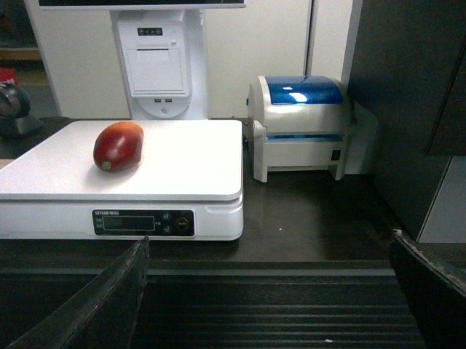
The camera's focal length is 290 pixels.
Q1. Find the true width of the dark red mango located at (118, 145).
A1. about 6.2 cm

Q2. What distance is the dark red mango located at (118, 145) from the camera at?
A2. about 38.3 cm

